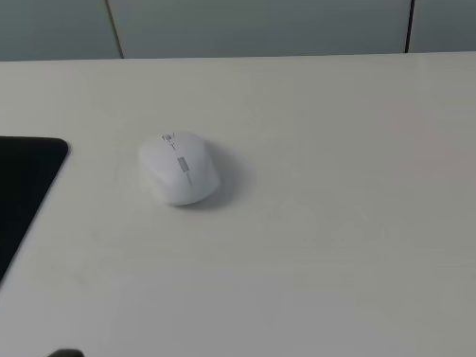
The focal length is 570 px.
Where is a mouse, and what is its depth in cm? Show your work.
Position in the image: (181, 175)
Edge pixels: (165, 133), (190, 203)
Apparent span = √((190 − 165)² + (203 − 133)²) = 74 px
True span ≈ 6.6 cm
Depth = focal length × true span / apparent span = 570 × 6.6 / 74 = 50.8 cm
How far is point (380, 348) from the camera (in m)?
0.388
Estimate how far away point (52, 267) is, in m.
0.449
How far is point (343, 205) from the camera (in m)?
0.481
